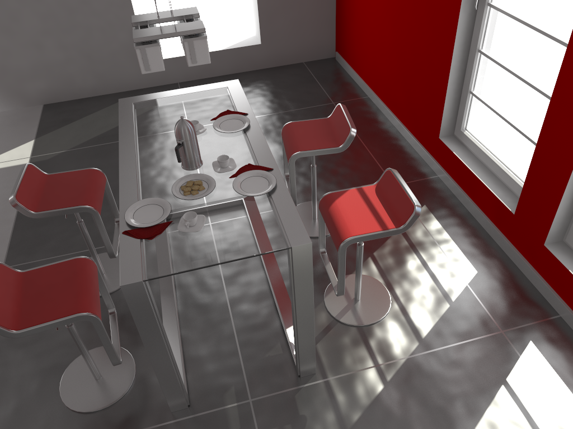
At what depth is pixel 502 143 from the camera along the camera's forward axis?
338 cm

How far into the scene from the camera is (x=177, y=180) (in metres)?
2.48

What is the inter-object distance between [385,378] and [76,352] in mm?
1800

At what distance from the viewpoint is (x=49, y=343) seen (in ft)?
9.86

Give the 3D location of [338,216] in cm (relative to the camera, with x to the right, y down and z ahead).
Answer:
(27, 1, 263)

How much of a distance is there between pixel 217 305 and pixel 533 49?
2451mm

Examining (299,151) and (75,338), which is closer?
(75,338)

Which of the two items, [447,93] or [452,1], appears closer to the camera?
[452,1]

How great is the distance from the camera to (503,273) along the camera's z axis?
323cm

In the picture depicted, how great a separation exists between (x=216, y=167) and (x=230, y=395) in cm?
122

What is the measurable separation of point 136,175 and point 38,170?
883 mm

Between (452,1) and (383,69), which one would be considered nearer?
(452,1)

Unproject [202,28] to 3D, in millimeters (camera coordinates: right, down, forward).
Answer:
(-352, -778, 2075)

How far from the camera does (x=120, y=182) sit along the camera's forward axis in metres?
2.51

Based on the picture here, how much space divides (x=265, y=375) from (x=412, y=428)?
81cm

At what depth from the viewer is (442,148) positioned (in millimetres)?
3936

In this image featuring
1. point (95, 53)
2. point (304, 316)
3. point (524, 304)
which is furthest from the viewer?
point (95, 53)

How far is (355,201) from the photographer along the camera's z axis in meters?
2.70

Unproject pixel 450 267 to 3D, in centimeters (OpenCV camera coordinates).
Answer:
(109, 35, 329)

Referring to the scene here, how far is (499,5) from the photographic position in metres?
3.12

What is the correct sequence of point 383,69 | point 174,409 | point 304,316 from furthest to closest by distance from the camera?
point 383,69 > point 174,409 > point 304,316

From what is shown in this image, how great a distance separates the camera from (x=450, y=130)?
3941 millimetres

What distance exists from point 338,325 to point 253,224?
43.1 inches
